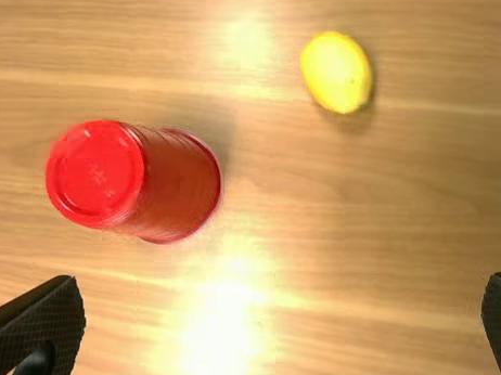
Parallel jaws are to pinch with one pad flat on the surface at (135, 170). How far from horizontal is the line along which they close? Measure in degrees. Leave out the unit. 87
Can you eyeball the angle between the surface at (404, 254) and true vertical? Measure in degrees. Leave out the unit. 90
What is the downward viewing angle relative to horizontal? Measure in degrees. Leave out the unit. 79
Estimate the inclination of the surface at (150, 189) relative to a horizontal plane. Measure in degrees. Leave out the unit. 79
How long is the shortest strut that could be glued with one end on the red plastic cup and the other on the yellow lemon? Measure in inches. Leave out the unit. 3.6
